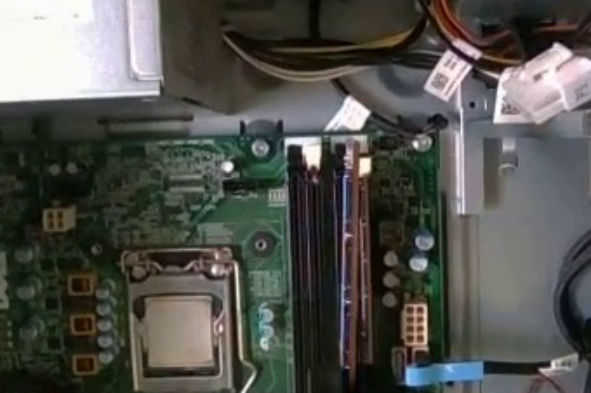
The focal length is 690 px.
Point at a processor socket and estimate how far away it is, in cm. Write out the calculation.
Position in the image: (181, 289)
Opposite edges: (129, 321), (233, 321)
Size in the image = 233 − 129 = 104 px
True size ≈ 4.7 cm
Depth = focal length × true size ÷ size in the image = 690 × 4.7 ÷ 104 = 31.2 cm
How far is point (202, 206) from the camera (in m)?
0.311
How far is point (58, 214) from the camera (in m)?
0.307
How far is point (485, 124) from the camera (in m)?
0.306
